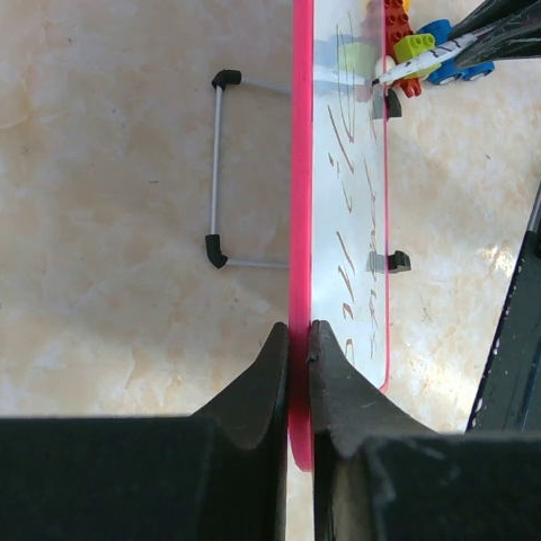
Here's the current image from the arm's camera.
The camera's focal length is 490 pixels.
1. Euclidean distance, fingertips → the whiteboard at pixel (x=302, y=169) in cm? No need to be exact. Just the number.
5
